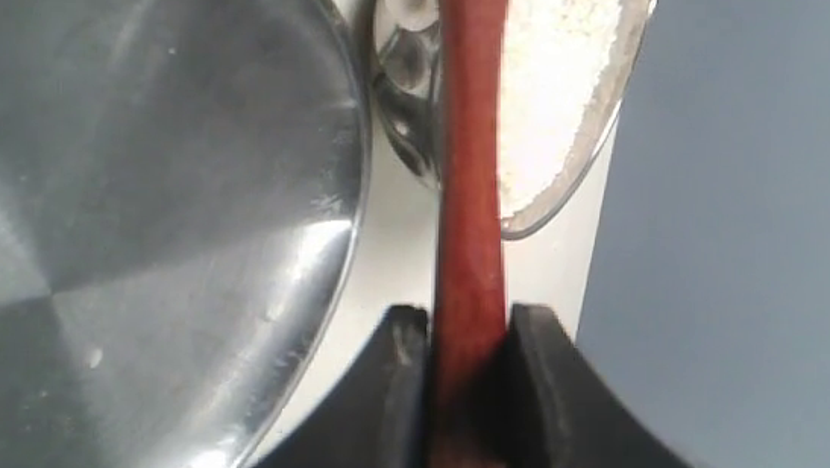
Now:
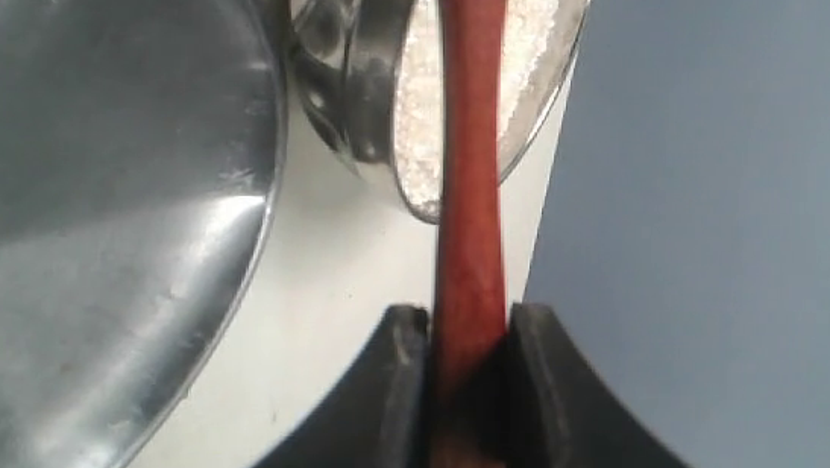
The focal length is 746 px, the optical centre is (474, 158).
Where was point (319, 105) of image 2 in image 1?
[404, 133]
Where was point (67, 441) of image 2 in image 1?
[179, 458]
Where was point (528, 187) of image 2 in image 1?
[585, 196]
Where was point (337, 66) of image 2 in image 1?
[423, 95]
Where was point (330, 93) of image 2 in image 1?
[415, 121]
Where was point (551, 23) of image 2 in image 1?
[613, 37]
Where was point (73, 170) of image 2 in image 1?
[184, 205]
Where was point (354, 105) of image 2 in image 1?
[440, 133]
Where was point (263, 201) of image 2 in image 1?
[349, 225]
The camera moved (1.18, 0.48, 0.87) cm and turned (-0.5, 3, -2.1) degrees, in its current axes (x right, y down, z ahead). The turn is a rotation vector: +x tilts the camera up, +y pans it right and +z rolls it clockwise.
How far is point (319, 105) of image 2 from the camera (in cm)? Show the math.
In image 1: (404, 133)
Lens distortion: small
With the camera's turn undone = (404, 133) rotated by (0.5, -3, 2.1) degrees = (365, 123)
Parallax in x = 365 - 319 = 46 px
Pixels from centre = 365 - 474 = -109 px
Depth = (focal length * move right - pixels from centre * move ahead) / parallax = (746 * 1.18 - (-109) * 0.87) / 46 = (880.28 - (-94.83)) / 46 = 975.11 / 46 = 21.2 cm
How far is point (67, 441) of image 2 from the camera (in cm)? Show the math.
In image 1: (179, 458)
Lens distortion: small
With the camera's turn undone = (179, 458) rotated by (0.5, -3, 2.1) degrees = (123, 445)
Parallax in x = 123 - 67 = 56 px
Pixels from centre = 123 - 474 = -351 px
Depth = (focal length * move right - pixels from centre * move ahead) / parallax = (746 * 1.18 - (-351) * 0.87) / 56 = (880.28 - (-305.37)) / 56 = 1185.65 / 56 = 21.2 cm
